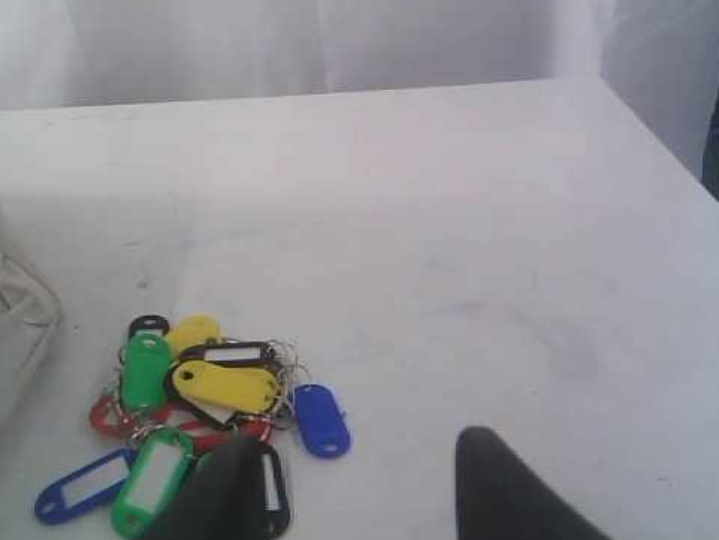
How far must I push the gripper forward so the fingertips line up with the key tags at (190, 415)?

The along-axis distance from the fingertips to the key tags at (190, 415) works out to 20.3 centimeters.

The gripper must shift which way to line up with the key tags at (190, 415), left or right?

From the hand's current position, the key tags at (190, 415) is to the left.

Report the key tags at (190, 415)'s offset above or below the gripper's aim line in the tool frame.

The up/down offset of the key tags at (190, 415) from the tool axis, in gripper coordinates, is 10.0 centimeters down.

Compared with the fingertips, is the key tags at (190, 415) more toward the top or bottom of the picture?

The key tags at (190, 415) is nearer the top of the picture than the fingertips.

